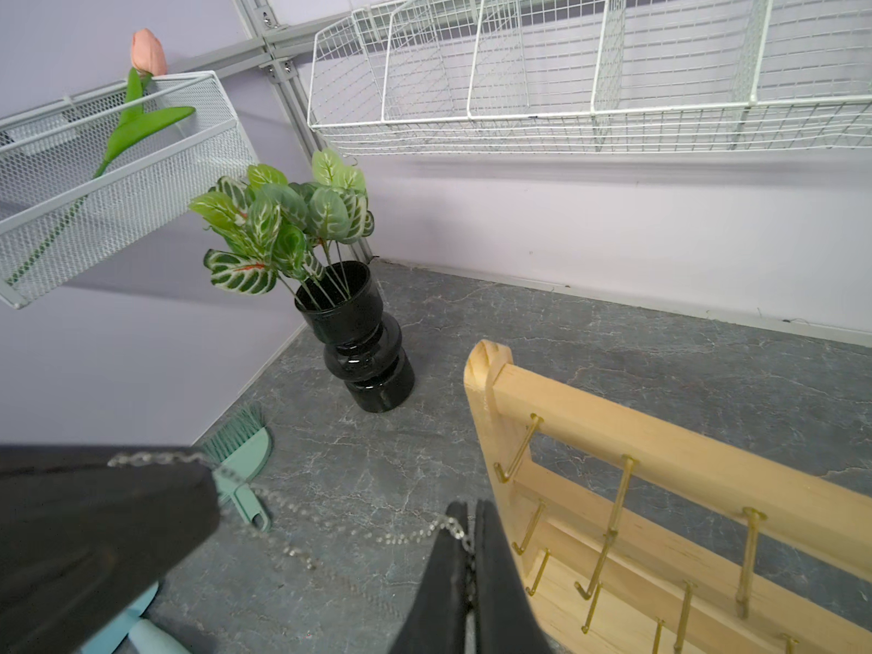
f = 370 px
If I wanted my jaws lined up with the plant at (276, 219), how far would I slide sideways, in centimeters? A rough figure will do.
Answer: For the plant at (276, 219): 18 centimeters to the left.
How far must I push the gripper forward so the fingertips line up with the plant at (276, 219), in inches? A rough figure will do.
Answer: 11 inches or so.
